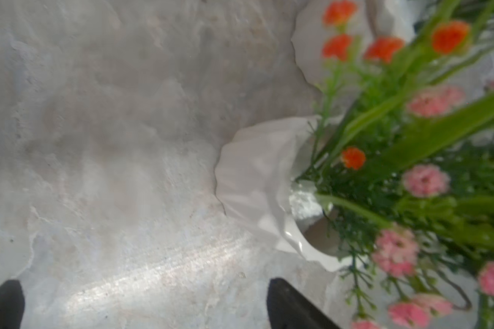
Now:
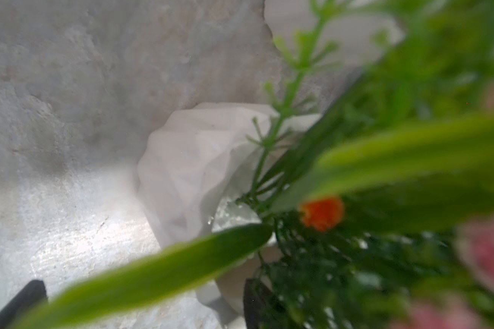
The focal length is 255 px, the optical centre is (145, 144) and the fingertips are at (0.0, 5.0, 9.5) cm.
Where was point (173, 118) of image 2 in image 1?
[239, 133]
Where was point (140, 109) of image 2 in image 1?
[214, 130]
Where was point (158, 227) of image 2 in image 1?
[244, 202]
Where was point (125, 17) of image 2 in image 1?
[202, 70]
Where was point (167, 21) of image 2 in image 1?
[229, 71]
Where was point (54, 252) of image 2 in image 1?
[157, 237]
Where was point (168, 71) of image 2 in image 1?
[231, 103]
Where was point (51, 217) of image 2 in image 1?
[155, 209]
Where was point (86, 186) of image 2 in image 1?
[179, 186]
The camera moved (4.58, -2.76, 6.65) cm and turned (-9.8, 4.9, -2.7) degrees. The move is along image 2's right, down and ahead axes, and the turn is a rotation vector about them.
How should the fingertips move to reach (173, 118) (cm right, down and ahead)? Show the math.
Match in image 1: (239, 133)
Lens distortion: small
Without the rotation = (239, 133) rotated by (9.8, -4.9, 2.7) degrees = (218, 93)
Disparity in x = 218 - 173 = 45 px
Pixels from centre = 218 - 145 = 73 px
Depth = (focal length * move right - pixels from centre * move ahead) / disparity = (255 * 4.58 - 73 * 6.65) / 45 = (1167.9 - 485.45) / 45 = 682.45 / 45 = 15.2 cm
Right of the camera = (x - centre x) * depth / focal length = (173 - 145) * 15.2 / 255 = 1.7 cm
Down from the camera = (y - centre y) * depth / focal length = (118 - 144) * 15.2 / 255 = -1.5 cm
From the fingertips = (right, down, depth) - fingertips = (1.7, -1.5, 15.2) - (0.0, 5.0, 9.5) = (1.7, -6.5, 5.7) cm
Between the fingers? no
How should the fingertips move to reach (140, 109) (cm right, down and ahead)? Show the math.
Match in image 1: (214, 130)
Lens distortion: small
Without the rotation = (214, 130) rotated by (9.8, -4.9, 2.7) degrees = (194, 89)
Disparity in x = 194 - 140 = 54 px
Pixels from centre = 194 - 145 = 49 px
Depth = (focal length * move right - pixels from centre * move ahead) / disparity = (255 * 4.58 - 49 * 6.65) / 54 = (1167.9 - 325.85) / 54 = 842.05 / 54 = 15.6 cm
Right of the camera = (x - centre x) * depth / focal length = (140 - 145) * 15.6 / 255 = -0.3 cm
Down from the camera = (y - centre y) * depth / focal length = (109 - 144) * 15.6 / 255 = -2.1 cm
From the fingertips = (right, down, depth) - fingertips = (-0.3, -2.1, 15.6) - (0.0, 5.0, 9.5) = (-0.3, -7.1, 6.1) cm
Between the fingers? no
